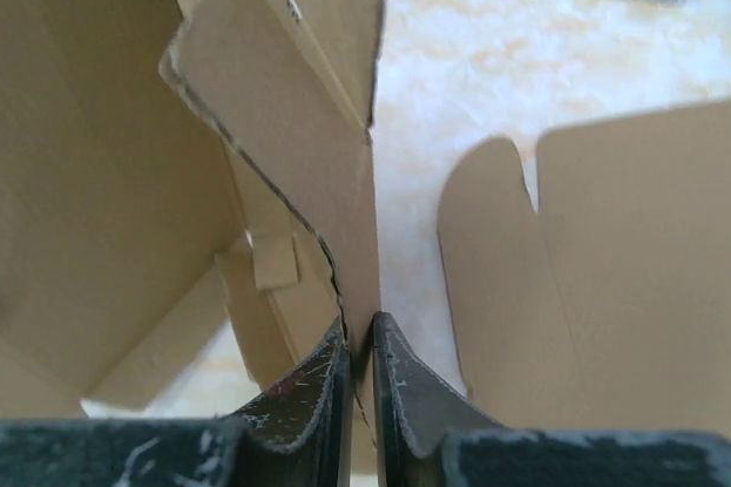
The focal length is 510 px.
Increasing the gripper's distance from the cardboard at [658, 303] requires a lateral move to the left.
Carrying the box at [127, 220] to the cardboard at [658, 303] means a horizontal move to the right in the frame.
